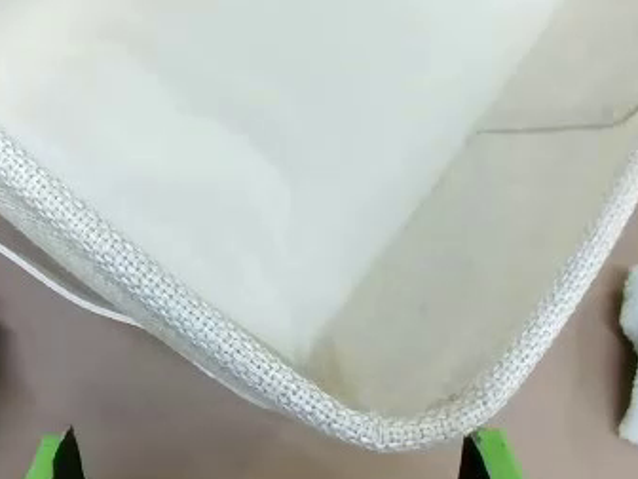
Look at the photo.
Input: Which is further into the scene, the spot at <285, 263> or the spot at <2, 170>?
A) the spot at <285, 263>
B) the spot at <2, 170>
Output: A)
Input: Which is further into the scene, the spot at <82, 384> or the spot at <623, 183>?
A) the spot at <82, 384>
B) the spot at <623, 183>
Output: A)
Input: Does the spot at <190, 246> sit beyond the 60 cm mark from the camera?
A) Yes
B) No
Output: B)
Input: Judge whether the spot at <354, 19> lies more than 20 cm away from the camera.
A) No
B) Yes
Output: B)
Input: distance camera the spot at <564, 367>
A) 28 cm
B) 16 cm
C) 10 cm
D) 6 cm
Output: A)
